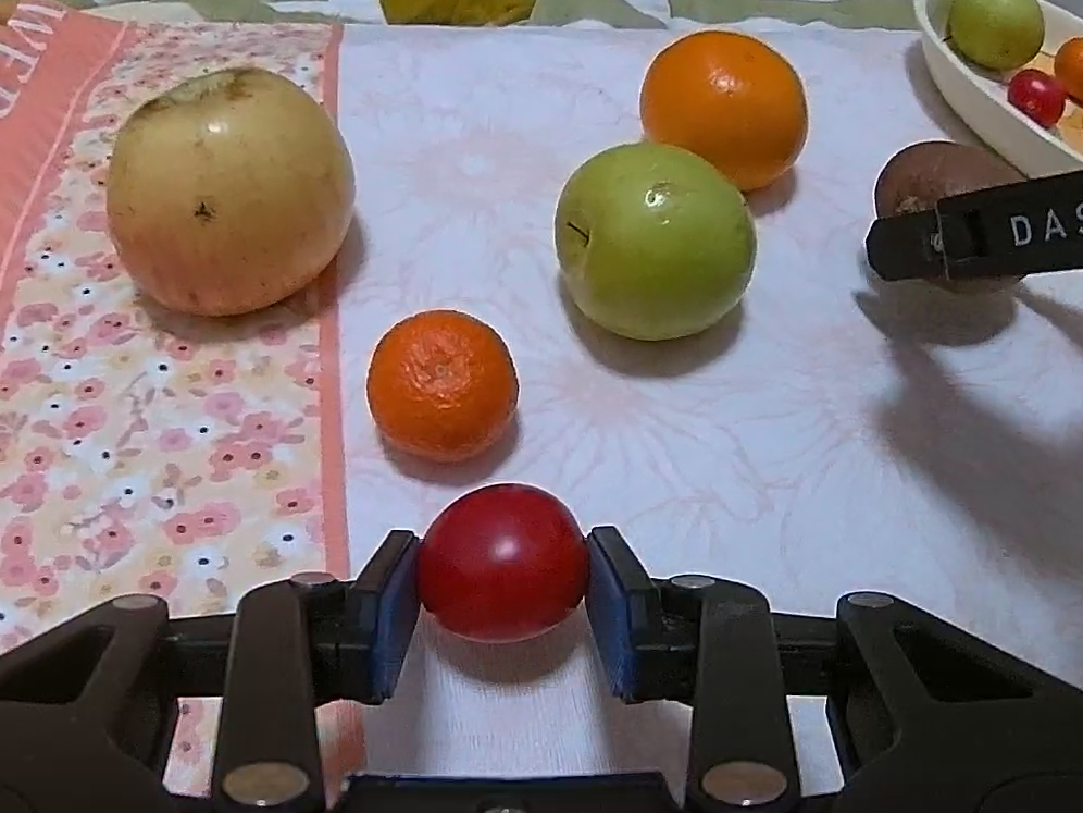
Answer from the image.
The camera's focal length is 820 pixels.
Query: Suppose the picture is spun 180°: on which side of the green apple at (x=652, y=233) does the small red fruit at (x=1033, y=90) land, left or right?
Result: left
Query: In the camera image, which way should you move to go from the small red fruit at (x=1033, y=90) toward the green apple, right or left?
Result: left
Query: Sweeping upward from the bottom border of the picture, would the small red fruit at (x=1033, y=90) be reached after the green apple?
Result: yes
